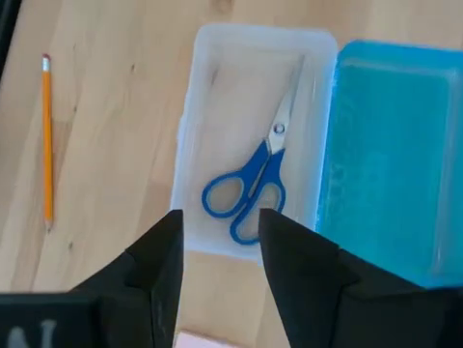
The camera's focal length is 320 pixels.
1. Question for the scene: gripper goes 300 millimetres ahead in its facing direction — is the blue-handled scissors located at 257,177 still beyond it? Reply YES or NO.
NO
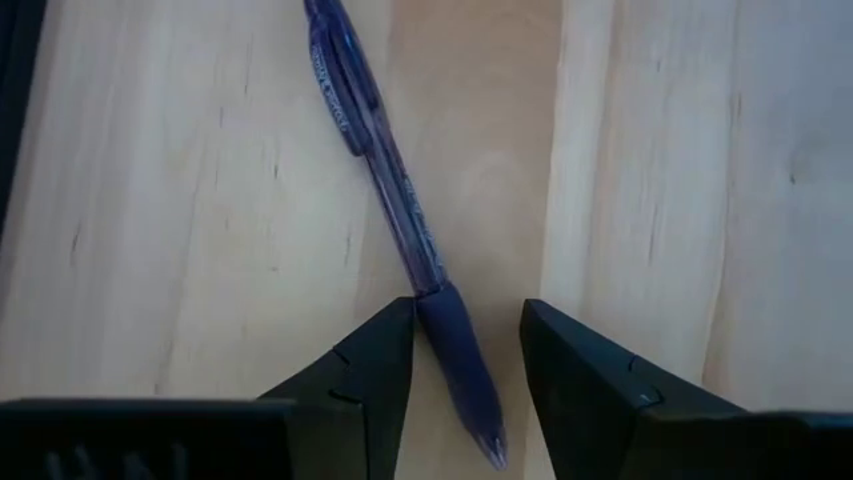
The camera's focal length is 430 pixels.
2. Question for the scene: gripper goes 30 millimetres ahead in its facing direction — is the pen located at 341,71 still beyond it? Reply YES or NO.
NO
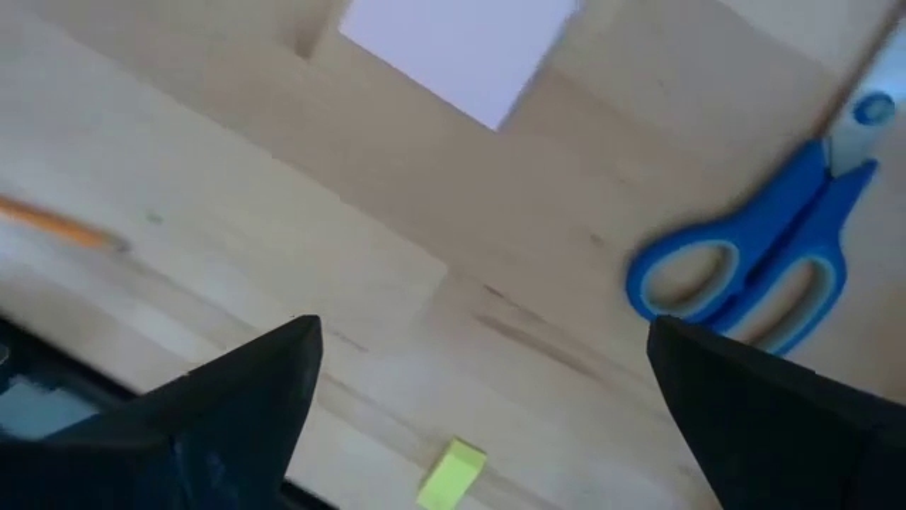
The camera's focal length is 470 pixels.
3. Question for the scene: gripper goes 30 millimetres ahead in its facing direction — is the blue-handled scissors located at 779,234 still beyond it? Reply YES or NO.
YES
